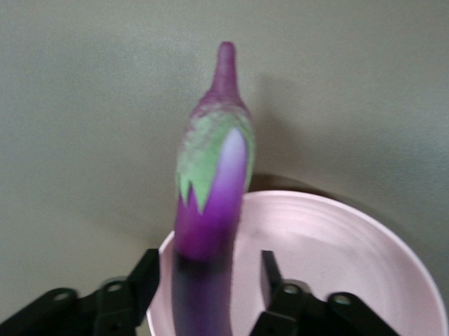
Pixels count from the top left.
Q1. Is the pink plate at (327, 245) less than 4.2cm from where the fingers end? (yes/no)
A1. No

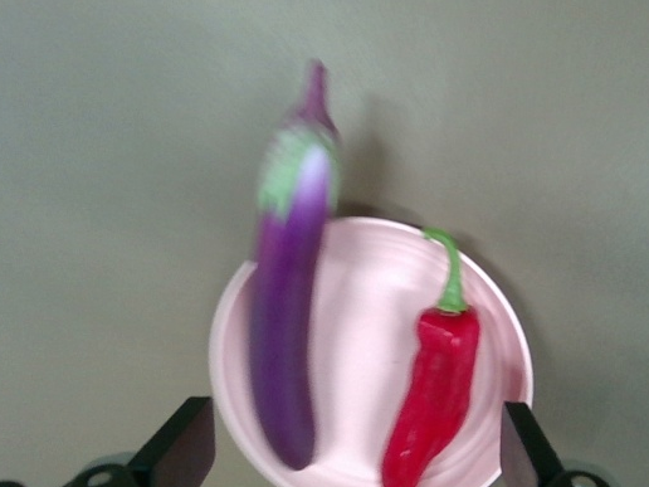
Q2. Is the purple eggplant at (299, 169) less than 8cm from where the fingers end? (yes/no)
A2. No

